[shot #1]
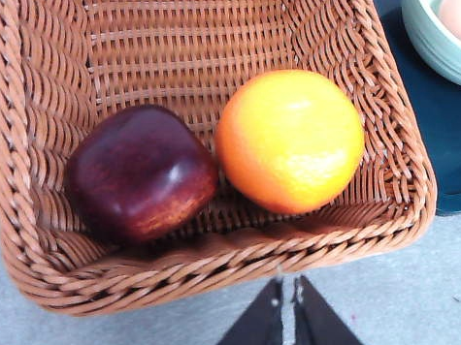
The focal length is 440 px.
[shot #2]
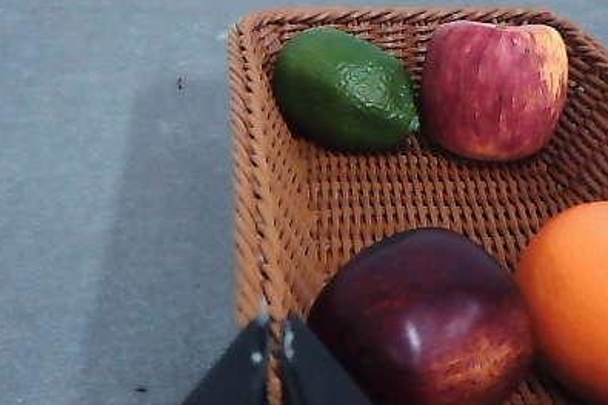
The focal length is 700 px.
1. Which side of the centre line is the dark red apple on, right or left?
right
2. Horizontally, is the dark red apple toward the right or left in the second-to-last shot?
left
